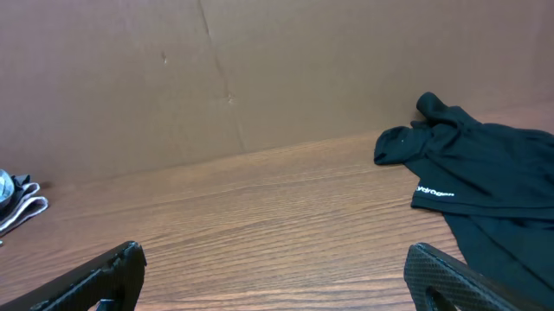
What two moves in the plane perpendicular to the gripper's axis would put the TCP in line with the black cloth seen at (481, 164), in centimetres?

Move the gripper 28.1 cm to the right and 9.9 cm down.

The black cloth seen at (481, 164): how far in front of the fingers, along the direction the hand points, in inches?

Roughly 10.6 in ahead of the tips.

